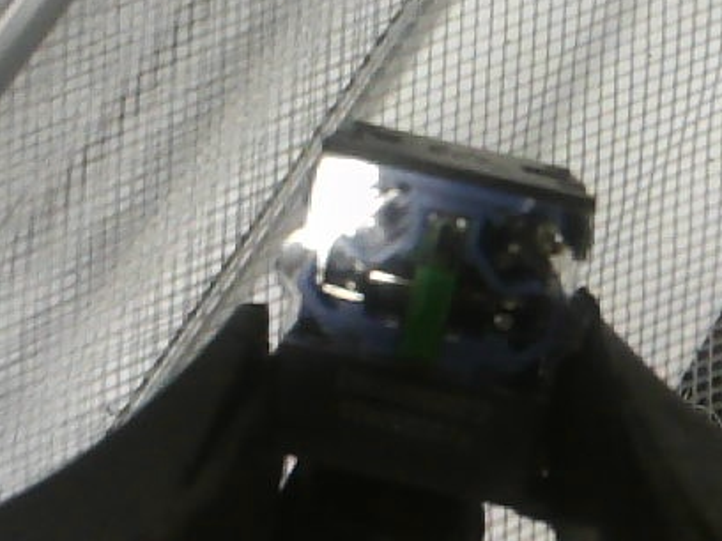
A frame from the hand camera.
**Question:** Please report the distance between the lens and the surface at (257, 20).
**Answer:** 272mm

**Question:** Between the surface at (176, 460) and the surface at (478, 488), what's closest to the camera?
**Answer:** the surface at (176, 460)

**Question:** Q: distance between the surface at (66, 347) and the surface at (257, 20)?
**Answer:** 118mm

